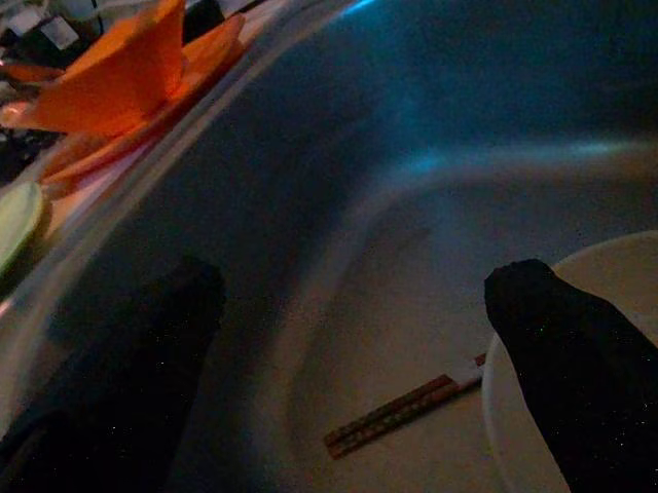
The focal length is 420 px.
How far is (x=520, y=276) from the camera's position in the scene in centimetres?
9.2

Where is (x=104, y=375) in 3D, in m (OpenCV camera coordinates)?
(-0.033, 0.020, 0.060)

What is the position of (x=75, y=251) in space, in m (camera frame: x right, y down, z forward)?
(-0.156, 0.006, 0.249)

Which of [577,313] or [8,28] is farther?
[8,28]

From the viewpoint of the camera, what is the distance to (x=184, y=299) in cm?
8.1

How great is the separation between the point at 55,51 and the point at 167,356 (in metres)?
0.759

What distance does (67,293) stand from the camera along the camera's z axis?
0.226m

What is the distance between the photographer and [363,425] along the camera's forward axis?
0.270 meters

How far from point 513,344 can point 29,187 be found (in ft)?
1.245

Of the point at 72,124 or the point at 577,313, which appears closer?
the point at 577,313

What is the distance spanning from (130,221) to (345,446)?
0.667ft

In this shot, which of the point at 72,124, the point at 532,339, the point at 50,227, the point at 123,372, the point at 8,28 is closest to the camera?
the point at 123,372

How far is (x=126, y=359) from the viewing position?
0.206ft

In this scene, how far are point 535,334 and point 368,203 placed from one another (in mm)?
312

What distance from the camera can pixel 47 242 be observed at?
27.3 centimetres

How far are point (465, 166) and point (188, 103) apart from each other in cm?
24.1

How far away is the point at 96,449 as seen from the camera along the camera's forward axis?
0.056 m

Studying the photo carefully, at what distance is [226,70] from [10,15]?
54.2 centimetres

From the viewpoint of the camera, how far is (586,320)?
0.071 metres

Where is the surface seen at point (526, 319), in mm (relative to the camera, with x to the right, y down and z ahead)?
(42, 17, 87)

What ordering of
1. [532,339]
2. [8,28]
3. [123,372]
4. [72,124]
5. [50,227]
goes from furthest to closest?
[8,28] → [72,124] → [50,227] → [532,339] → [123,372]

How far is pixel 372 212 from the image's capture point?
15.37 inches

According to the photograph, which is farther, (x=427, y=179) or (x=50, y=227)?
(x=427, y=179)
